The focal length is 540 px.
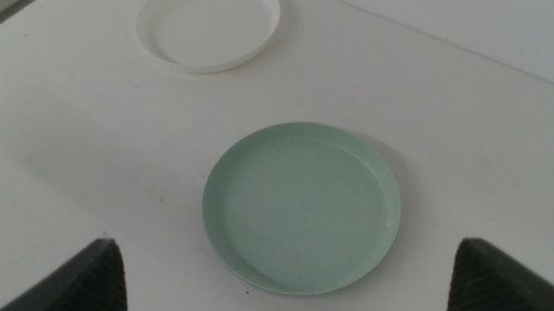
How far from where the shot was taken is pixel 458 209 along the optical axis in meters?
0.520

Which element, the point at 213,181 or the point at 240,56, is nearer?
the point at 213,181

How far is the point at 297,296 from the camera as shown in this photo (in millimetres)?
474

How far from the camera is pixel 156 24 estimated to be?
689 mm

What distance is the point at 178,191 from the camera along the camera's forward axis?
1.785ft

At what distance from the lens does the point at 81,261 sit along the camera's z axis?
0.101 m

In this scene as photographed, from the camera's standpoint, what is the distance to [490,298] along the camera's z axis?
10.2cm

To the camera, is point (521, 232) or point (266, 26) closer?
point (521, 232)

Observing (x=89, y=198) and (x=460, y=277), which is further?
(x=89, y=198)

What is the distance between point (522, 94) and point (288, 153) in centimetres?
26.2

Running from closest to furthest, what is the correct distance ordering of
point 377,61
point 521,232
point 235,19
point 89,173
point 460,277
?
point 460,277 → point 521,232 → point 89,173 → point 377,61 → point 235,19

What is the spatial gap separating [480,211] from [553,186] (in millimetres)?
77

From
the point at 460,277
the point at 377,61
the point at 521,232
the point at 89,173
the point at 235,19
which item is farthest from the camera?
the point at 235,19

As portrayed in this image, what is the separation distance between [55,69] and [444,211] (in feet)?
1.577

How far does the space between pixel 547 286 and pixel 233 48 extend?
58.9 centimetres

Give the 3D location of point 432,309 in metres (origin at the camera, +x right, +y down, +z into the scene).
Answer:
(0.131, 0.130, 0.465)

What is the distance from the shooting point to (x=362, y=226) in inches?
20.07

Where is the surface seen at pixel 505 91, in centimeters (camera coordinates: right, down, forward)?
(24.7, -6.9, 59.1)

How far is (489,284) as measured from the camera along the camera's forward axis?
103mm

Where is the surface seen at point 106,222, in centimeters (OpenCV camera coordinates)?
(-16.8, 6.6, 52.7)

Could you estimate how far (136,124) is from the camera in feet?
1.963

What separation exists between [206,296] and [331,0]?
1.356 feet

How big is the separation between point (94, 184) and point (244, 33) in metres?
0.261
